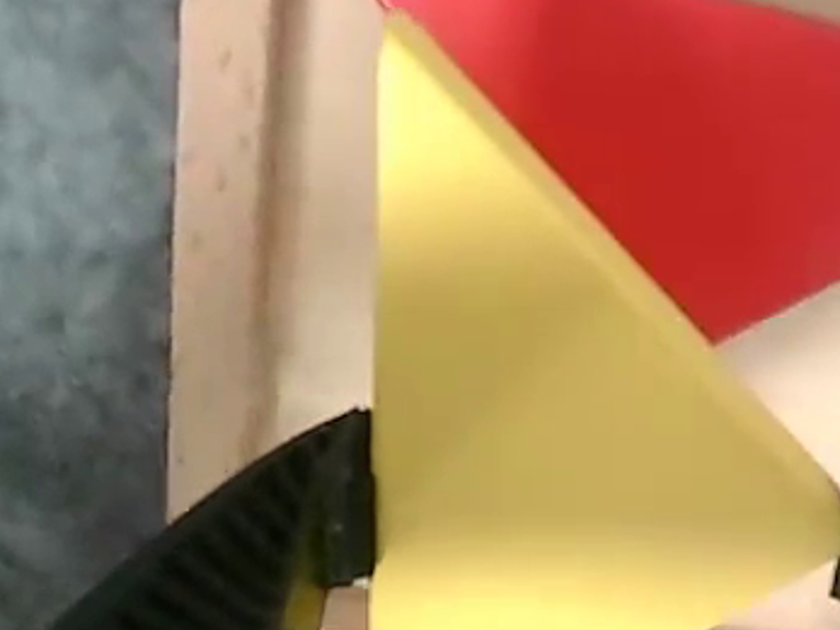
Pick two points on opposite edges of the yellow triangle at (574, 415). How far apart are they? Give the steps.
True size ≈ 4.0 cm
Edges: (375, 412), (772, 419)
Size in pixels = √((772 − 375)² + (419 − 412)²) = 397 px
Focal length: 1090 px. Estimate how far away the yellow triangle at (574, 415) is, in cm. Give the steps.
Distance = focal length × true size ÷ size in pixels = 1090 × 4.0 ÷ 397 = 11.0 cm
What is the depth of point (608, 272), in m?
0.100
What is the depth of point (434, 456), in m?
0.113
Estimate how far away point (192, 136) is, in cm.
14.0
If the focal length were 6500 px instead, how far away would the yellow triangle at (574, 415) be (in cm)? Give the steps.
Distance = focal length × true size ÷ size in pixels = 6500 × 4.0 ÷ 397 = 65.5 cm
